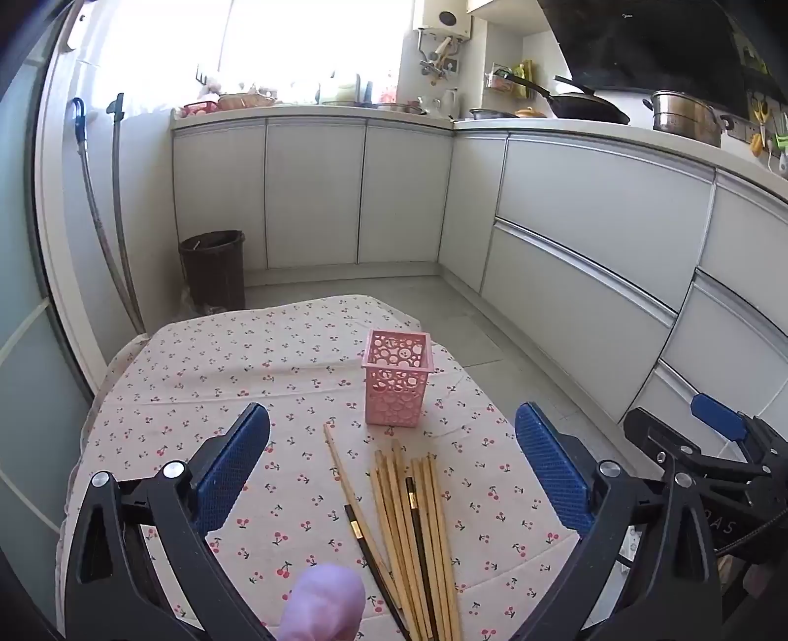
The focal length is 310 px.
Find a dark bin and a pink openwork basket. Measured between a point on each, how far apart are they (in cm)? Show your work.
Dark bin: at (212, 257), depth: about 85.5 cm
Pink openwork basket: at (398, 397), depth: about 34.7 cm
Difference in the image plane: about 67.2 cm
Depth difference = 85.5 - 34.7 = 50.8 cm
Distance = sqrt(difference in the image plane^2 + depth difference^2) = sqrt(67.2^2 + 50.8^2) = 84.2 cm
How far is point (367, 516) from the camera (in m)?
0.26
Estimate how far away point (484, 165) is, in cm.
101.9
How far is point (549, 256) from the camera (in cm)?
80.0
